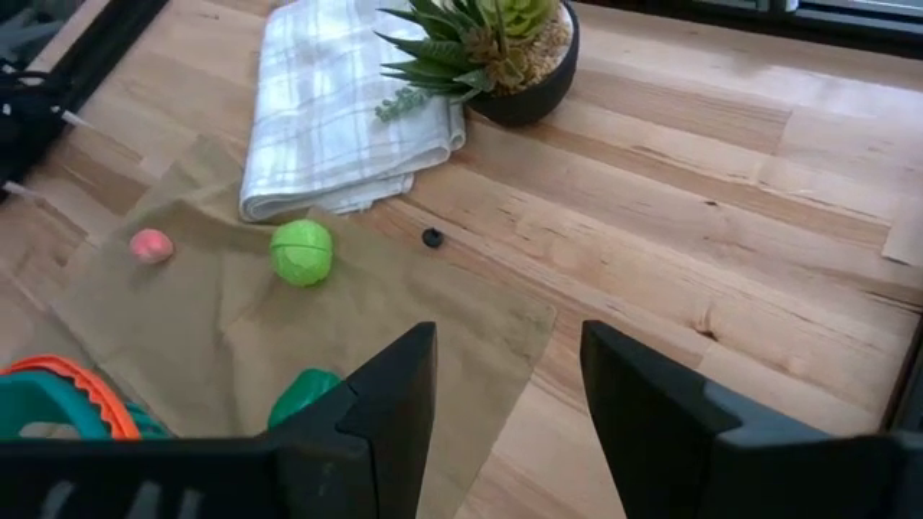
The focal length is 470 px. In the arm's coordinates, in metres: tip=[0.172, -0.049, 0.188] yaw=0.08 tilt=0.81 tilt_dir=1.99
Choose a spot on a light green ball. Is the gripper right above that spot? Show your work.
Light green ball: at (303, 240)
Going straight down, the gripper lands at: (596, 410)
Offset right in the image ≈ -0.203 m
Offset up in the image ≈ 0.128 m
Image right, in the arm's axes = (cos(yaw), sin(yaw)) = (cos(0.08), sin(0.08)) = (0.997, 0.080)
Image up, in the arm's axes = (-sin(yaw), cos(yaw)) = (-0.080, 0.997)
Move = offset right · image right + offset up · image up = -0.203 · (0.997, 0.080) + 0.128 · (-0.080, 0.997) = (-0.213, 0.111) m
New position = tip + move = (0.172, -0.049) + (-0.213, 0.111) = (-0.041, 0.062) m
Length of the move = √((-0.213)² + 0.111²) = 0.240 m
Lined up (within 0.02 m)? 0.240 ≥ 0.02, so no
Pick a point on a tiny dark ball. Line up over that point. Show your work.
Tiny dark ball: at (434, 237)
Going straight down, the gripper lands at: (596, 410)
Offset right in the image ≈ -0.109 m
Offset up in the image ≈ 0.131 m
Image right, in the arm's axes = (cos(yaw), sin(yaw)) = (cos(0.08), sin(0.08)) = (0.997, 0.080)
Image up, in the arm's axes = (-sin(yaw), cos(yaw)) = (-0.080, 0.997)
Move = offset right · image right + offset up · image up = -0.109 · (0.997, 0.080) + 0.131 · (-0.080, 0.997) = (-0.119, 0.122) m
New position = tip + move = (0.172, -0.049) + (-0.119, 0.122) = (0.053, 0.073) m
Length of the move = √((-0.119)² + 0.122²) = 0.170 m
Lined up before moving (within 0.02 m)? 0.170 ≥ 0.02, so no
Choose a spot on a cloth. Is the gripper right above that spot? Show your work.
Cloth: at (335, 159)
Going straight down, the gripper lands at: (596, 410)
Offset right in the image ≈ -0.194 m
Offset up in the image ≈ 0.208 m
Image right, in the arm's axes = (cos(yaw), sin(yaw)) = (cos(0.08), sin(0.08)) = (0.997, 0.080)
Image up, in the arm's axes = (-sin(yaw), cos(yaw)) = (-0.080, 0.997)
Move = offset right · image right + offset up · image up = -0.194 · (0.997, 0.080) + 0.208 · (-0.080, 0.997) = (-0.210, 0.192) m
New position = tip + move = (0.172, -0.049) + (-0.210, 0.192) = (-0.038, 0.143) m
Length of the move = √((-0.210)² + 0.192²) = 0.285 m
Lined up (within 0.02 m)? 0.285 ≥ 0.02, so no
